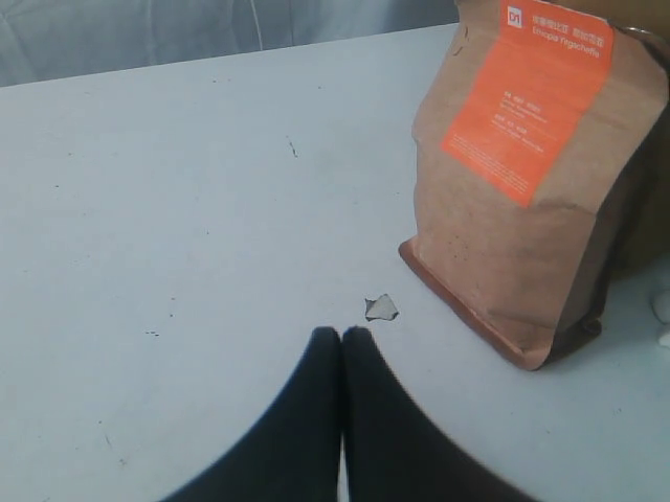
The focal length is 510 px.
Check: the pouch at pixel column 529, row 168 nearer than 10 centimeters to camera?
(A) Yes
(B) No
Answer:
(B) No
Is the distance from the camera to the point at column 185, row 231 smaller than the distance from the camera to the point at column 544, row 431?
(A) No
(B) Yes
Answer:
(A) No
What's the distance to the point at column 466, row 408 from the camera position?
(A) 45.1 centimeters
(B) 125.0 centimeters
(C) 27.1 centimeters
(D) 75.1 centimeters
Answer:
(C) 27.1 centimeters
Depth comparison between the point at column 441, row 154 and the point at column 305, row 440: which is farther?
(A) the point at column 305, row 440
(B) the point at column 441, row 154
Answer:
(B) the point at column 441, row 154
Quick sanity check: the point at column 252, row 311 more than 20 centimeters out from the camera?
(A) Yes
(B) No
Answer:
(A) Yes
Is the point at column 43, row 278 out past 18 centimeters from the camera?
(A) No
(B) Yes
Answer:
(B) Yes
